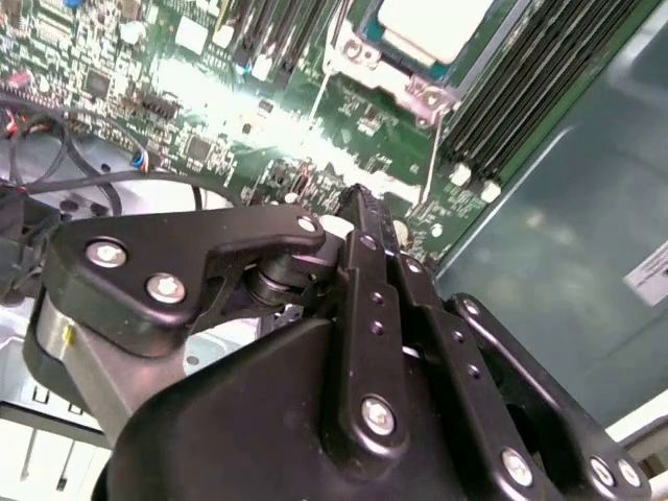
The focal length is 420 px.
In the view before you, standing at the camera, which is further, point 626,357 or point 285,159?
point 285,159

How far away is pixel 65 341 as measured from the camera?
0.073 m

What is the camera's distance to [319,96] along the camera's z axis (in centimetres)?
21.6

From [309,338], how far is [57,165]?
0.216 m

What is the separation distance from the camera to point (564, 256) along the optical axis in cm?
18.1

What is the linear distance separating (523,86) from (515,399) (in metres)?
0.168

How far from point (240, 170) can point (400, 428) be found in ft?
0.656

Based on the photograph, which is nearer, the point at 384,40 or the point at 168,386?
the point at 168,386

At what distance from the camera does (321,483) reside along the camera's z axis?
5.9 centimetres

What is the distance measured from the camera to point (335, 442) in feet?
0.203

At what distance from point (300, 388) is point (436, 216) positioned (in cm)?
19.9

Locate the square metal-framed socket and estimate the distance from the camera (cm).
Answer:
(402,79), 20.5 cm

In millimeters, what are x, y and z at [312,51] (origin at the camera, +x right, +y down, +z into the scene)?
(-10, -97, 204)

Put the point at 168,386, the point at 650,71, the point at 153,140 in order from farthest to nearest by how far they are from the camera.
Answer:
the point at 153,140 > the point at 650,71 > the point at 168,386

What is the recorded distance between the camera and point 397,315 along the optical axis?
9.5cm

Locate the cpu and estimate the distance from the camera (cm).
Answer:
(434,23), 19.0 cm

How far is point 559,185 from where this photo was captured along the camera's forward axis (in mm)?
203

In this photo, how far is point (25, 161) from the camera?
0.240 meters

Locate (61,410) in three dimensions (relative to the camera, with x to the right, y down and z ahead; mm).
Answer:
(-151, 91, 226)
